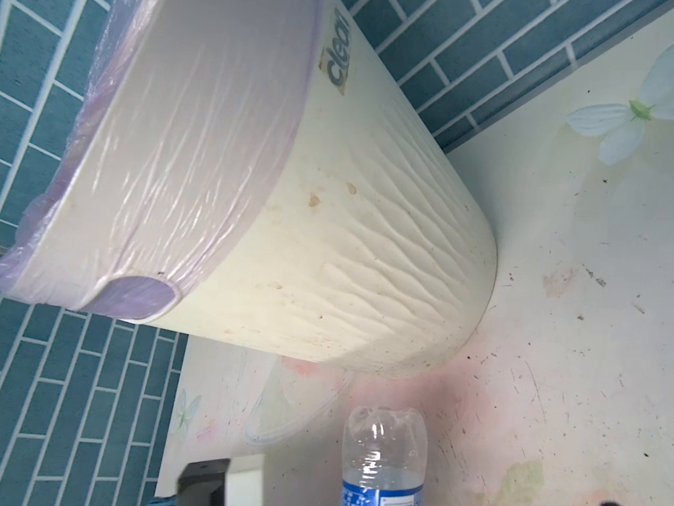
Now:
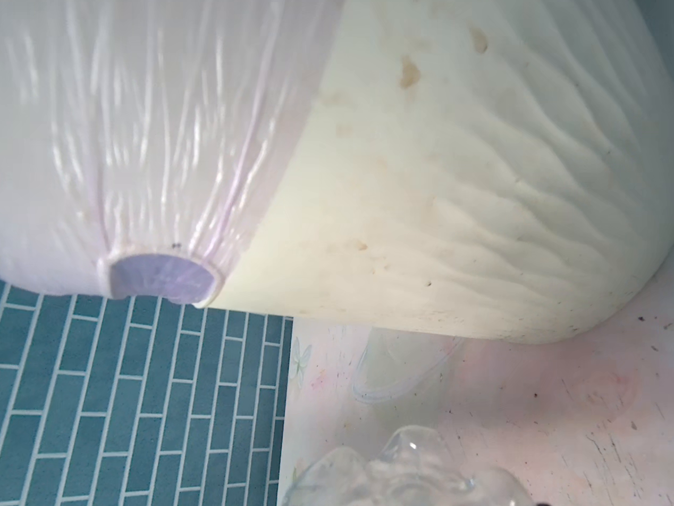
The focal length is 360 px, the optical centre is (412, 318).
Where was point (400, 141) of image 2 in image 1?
[307, 230]
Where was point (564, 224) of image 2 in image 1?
[407, 287]
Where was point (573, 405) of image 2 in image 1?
[427, 422]
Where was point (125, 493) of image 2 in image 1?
out of view
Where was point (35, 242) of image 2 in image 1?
[70, 261]
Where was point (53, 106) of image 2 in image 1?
[128, 196]
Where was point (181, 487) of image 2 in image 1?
out of view
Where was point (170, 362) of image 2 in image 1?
[17, 413]
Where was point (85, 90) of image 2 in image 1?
[147, 191]
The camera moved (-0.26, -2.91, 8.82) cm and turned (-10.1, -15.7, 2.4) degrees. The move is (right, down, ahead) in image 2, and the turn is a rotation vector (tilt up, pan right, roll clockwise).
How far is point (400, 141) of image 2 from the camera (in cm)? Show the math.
In image 1: (307, 230)
Lens distortion: small, but non-square pixels can throw off triangulation
Depth: about 10.7 cm
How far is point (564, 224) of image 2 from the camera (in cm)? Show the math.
In image 1: (407, 287)
Lens distortion: small
Without the rotation = (407, 287) rotated by (10.1, 15.7, -2.4) degrees = (507, 217)
Parallax in x = 507 - 564 = -57 px
Pixels from centre = 507 - 412 = 95 px
Depth = (focal length * move right - pixels from centre * move ahead) / parallax = (360 * (-0.26) - 95 * 8.82) / (-57) = (-93.6 - 837.9) / (-57) = -931.5 / (-57) = 16.3 cm
